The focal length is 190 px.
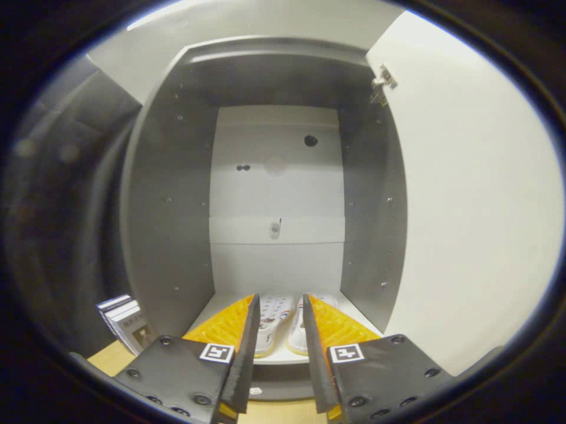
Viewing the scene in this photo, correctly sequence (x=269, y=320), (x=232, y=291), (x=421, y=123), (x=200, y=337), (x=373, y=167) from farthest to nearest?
(x=232, y=291), (x=373, y=167), (x=269, y=320), (x=421, y=123), (x=200, y=337)

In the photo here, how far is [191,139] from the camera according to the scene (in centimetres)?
32.1

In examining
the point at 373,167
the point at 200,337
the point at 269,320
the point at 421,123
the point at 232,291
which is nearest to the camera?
the point at 200,337

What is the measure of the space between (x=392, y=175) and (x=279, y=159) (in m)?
0.295

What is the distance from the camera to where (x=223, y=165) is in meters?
0.461

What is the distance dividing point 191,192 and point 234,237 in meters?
0.165

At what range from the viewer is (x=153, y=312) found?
175mm

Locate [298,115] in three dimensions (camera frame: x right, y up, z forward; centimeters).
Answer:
(4.3, 32.0, 49.3)

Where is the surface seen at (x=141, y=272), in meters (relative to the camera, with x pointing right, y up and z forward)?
(-0.170, -0.080, 0.175)

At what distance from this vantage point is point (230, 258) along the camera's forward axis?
1.474 feet

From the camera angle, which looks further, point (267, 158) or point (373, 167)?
point (267, 158)

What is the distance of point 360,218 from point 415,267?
0.198 m

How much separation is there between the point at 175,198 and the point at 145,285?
0.166 metres

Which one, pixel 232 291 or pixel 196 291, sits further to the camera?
pixel 232 291

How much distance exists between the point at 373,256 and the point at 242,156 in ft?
1.315

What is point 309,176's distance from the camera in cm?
47.8

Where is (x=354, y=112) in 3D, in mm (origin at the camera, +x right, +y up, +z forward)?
(164, 271, 375)

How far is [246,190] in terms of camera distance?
18.21 inches

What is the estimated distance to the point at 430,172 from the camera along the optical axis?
0.169 metres

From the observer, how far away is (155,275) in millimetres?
204

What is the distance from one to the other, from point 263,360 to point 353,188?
42.1 cm

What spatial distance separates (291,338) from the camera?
0.783ft

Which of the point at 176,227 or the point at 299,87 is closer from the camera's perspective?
the point at 176,227
